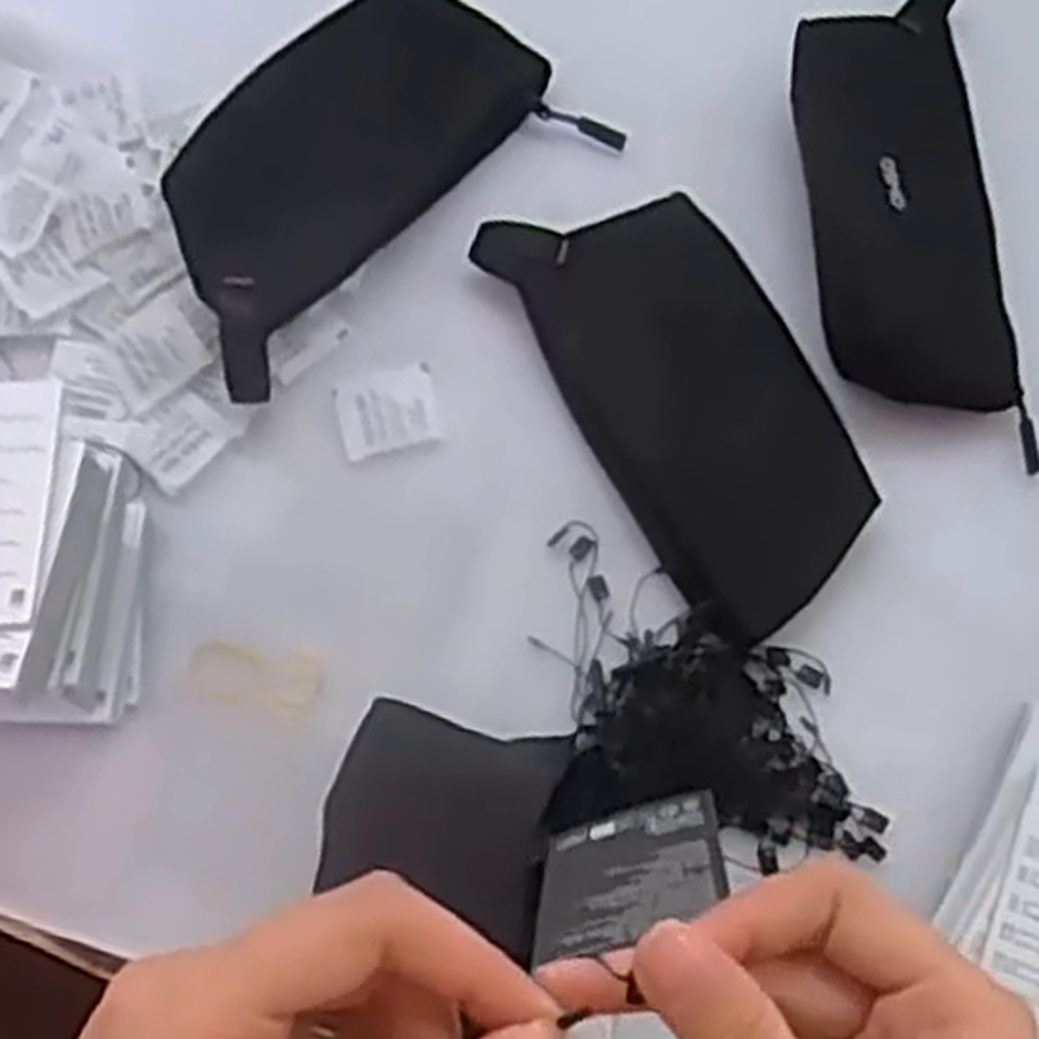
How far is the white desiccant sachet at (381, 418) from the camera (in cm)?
58.6
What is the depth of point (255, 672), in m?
0.55
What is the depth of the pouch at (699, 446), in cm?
57.7
